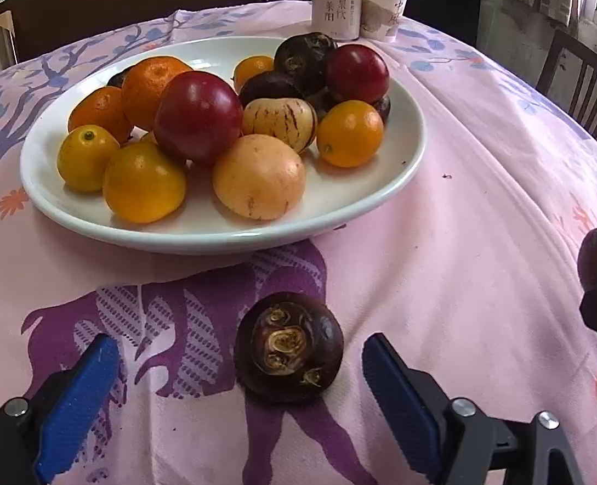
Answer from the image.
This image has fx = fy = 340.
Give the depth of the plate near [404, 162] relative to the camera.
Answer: 16.1 centimetres
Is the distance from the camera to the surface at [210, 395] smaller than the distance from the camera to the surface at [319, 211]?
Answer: yes
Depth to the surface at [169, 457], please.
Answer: 9.4 centimetres
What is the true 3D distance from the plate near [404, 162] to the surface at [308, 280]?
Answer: 7.6 centimetres
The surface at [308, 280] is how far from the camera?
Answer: 14.6 centimetres
